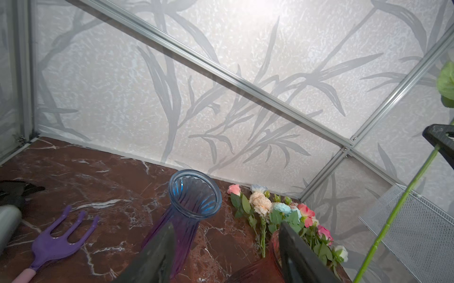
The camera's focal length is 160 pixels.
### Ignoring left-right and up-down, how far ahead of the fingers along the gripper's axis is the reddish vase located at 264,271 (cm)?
9.7 centimeters from the fingertips.

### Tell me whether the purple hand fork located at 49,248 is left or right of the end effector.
Left, judging by the image.

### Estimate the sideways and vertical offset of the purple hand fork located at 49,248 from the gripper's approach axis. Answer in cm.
You'd move 32.9 centimeters left and 21.3 centimeters down.

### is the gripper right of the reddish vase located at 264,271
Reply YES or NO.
NO

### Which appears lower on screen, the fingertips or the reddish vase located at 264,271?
In the image, the reddish vase located at 264,271 appears lower than the fingertips.

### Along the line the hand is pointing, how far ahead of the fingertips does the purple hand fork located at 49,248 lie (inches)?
That'd be 4.6 inches.

